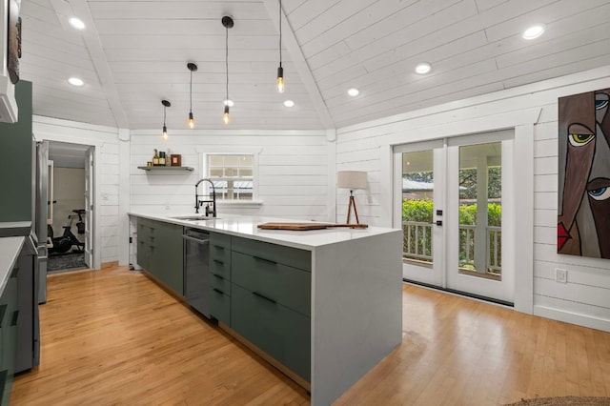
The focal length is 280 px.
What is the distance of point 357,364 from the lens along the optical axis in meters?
1.71

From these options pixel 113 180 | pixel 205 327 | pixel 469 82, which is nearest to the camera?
pixel 205 327

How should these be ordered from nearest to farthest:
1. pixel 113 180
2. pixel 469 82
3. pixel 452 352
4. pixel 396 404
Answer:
1. pixel 396 404
2. pixel 452 352
3. pixel 469 82
4. pixel 113 180

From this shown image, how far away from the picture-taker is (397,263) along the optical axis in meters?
2.06

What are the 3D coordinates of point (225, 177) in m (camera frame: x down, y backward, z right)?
(-0.43, -4.79, -1.35)

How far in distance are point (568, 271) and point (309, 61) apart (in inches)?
135

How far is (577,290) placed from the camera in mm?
2514

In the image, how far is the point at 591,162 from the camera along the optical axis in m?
2.41

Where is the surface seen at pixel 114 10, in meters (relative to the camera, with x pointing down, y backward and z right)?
(-1.95, -2.88, -1.93)

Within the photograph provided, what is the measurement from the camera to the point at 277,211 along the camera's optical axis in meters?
4.71

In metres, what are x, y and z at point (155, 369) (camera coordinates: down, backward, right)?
(1.08, -1.84, -0.97)

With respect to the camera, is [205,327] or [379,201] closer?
[205,327]

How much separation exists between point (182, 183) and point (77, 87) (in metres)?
1.82

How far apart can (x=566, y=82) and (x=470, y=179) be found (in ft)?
3.80

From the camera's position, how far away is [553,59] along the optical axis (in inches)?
98.8

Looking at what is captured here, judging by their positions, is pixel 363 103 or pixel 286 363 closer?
pixel 286 363

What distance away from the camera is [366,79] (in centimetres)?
342

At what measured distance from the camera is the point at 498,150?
3.01 metres

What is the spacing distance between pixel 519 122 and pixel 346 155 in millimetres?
2202

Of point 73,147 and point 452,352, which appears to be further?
point 73,147

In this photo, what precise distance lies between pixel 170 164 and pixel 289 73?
2392 mm

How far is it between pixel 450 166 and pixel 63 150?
6055 millimetres

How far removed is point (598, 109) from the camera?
7.85 feet
